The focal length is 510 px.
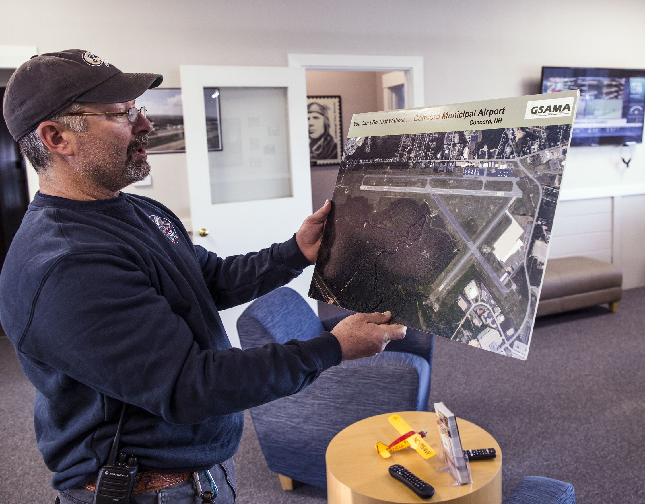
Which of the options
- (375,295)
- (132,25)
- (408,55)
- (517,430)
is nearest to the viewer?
(375,295)

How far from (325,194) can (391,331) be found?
533cm

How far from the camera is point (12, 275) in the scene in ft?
2.75

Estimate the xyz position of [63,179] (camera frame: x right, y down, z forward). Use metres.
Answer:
(-0.49, -0.14, 0.96)

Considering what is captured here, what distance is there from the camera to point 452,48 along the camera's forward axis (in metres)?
4.35

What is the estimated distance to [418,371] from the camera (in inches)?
78.4

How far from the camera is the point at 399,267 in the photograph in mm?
1074

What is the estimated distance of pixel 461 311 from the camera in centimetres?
97

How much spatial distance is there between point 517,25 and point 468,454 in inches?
163

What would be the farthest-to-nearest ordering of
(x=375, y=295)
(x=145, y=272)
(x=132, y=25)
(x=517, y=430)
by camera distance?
(x=132, y=25)
(x=517, y=430)
(x=375, y=295)
(x=145, y=272)

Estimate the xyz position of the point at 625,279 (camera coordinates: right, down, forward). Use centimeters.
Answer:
(304, 28, 516)

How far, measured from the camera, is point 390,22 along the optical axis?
4105 millimetres

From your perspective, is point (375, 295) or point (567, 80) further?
point (567, 80)

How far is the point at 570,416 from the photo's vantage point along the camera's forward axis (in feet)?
8.70

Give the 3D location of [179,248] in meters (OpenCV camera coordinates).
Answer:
(-0.31, -0.01, 1.12)

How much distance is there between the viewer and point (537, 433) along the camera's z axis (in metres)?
2.51

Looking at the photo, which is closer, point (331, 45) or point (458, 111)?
point (458, 111)

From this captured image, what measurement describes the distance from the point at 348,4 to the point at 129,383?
3.82 metres

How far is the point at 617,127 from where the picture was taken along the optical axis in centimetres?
479

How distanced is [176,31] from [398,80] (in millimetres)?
3161

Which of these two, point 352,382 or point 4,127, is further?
point 4,127

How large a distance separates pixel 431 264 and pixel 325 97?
5.63 m

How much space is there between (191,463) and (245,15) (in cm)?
341
